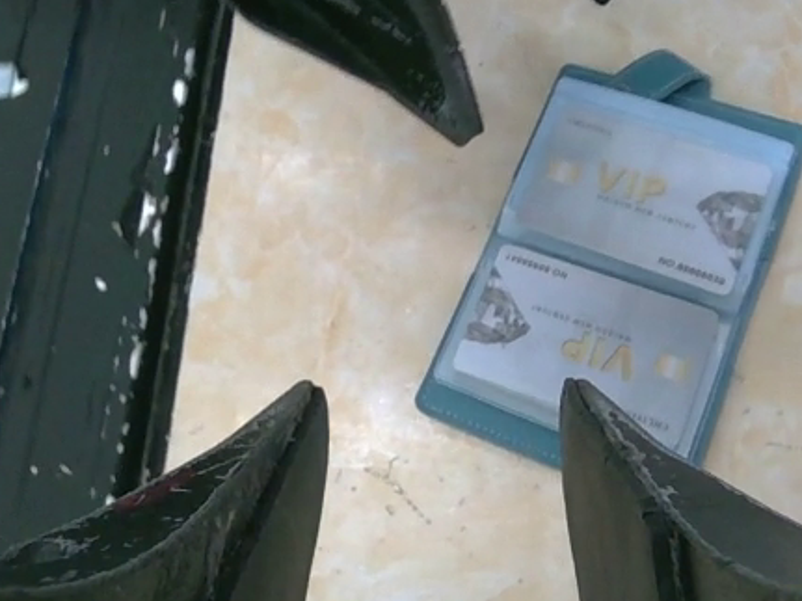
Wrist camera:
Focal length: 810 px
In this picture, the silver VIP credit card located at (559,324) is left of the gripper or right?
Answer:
right
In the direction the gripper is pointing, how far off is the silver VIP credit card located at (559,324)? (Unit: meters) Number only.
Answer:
0.103
